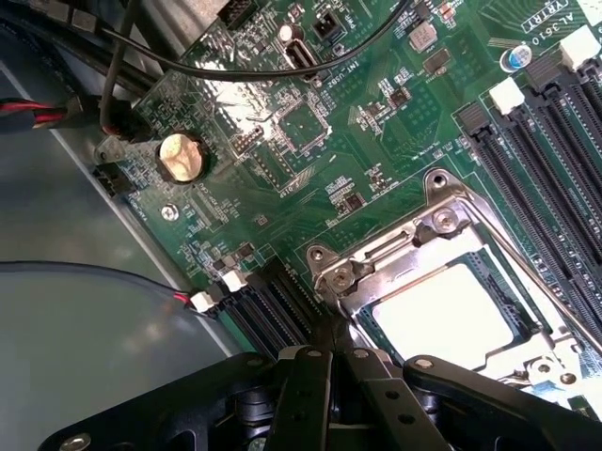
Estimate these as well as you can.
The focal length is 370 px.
which is nearer, point (67, 236) or point (22, 420)
point (22, 420)

Quick check: how far is point (20, 167) from point (564, 160)?
approx. 19.8 cm

Find the distance between point (176, 428) and point (22, 420).
approx. 5.6 cm

For the log: distance between point (493, 185) and point (469, 325)?
approx. 5.4 cm

Point (176, 428) — depth?
approx. 8.2 cm

I need to know: is point (20, 167) over 27 cm from the camera? Yes or no?
no

In terms of distance to the camera, which is greater: point (564, 160) or point (469, 325)?
point (469, 325)

How far back from the lens is point (493, 185)?
approx. 13.1 cm

